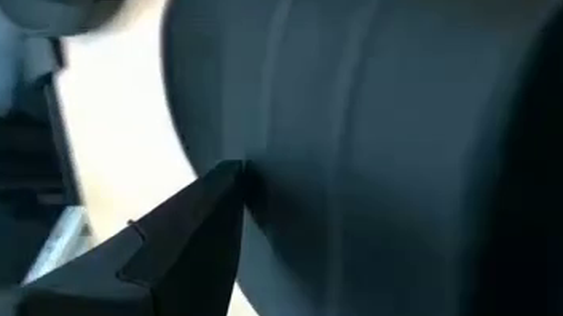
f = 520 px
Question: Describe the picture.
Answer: A blurry close-up shows a large dark blue-grey object with faint lighter streaks, a black gripper finger in front of it, and a bright pale area on the left.

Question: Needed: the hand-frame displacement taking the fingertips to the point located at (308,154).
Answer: In the tool frame, the point located at (308,154) is offset from the fingertips by 8 millimeters left, 12 millimeters up and 12 millimeters back.

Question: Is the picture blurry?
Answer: Yes, it's quite blurry.

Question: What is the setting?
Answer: The setting is hard to make out, but a bright, pale surface shows behind a large dark object.

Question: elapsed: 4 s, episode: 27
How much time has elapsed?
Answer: 4 s

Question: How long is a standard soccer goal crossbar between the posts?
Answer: About 7.32 metres

